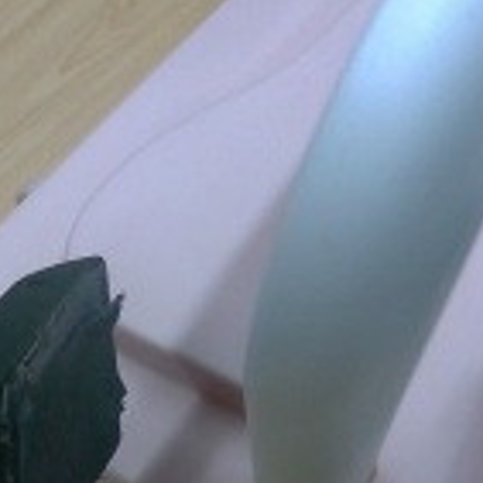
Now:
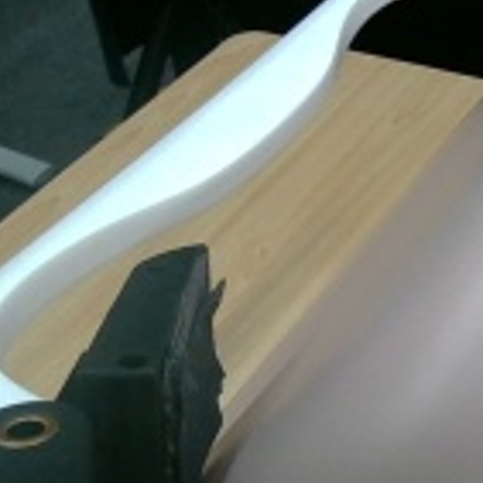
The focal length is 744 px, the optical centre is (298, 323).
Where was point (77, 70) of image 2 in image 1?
out of view
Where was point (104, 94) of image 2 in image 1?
out of view
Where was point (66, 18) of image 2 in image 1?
out of view
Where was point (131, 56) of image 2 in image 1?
out of view
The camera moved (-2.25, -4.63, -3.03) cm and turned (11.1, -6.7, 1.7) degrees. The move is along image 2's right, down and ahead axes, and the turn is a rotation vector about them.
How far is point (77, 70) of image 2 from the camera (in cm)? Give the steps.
In image 1: out of view, so can't triangulate
Depth by eye ≈ 197.7 cm
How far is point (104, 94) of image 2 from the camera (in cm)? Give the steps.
In image 1: out of view, so can't triangulate
Depth by eye ≈ 187.3 cm
